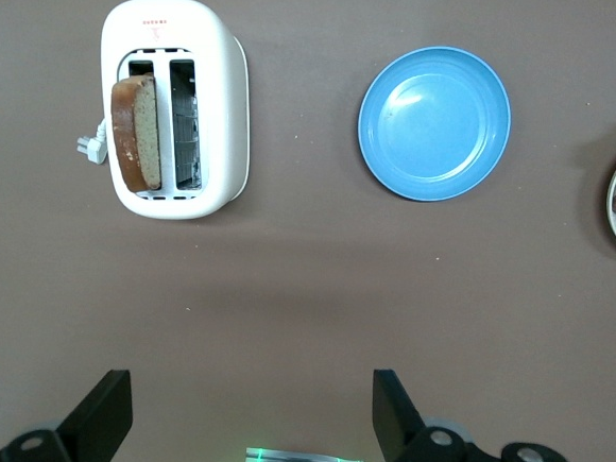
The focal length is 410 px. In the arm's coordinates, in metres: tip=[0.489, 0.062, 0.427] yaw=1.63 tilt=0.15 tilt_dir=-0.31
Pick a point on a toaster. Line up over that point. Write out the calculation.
Toaster: pixel (175, 113)
Going straight down, the gripper lands at: (289, 197)
Error right in the image ≈ -0.113 m
Error up in the image ≈ 0.114 m
Image right, in the arm's axes = (cos(yaw), sin(yaw)) = (cos(1.63), sin(1.63)) = (-0.059, 0.998)
Image up, in the arm's axes = (-sin(yaw), cos(yaw)) = (-0.998, -0.059)
Move = error right × image right + error up × image up = -0.113 × (-0.059, 0.998) + 0.114 × (-0.998, -0.059) = (-0.107, -0.119) m
Goal = tip + move = (0.489, 0.062) + (-0.107, -0.119) = (0.382, -0.057) m
Length of the move = √((-0.107)² + (-0.119)²) = 0.160 m
Lined up already (within 0.02 m)? 0.160 ≥ 0.02, so no
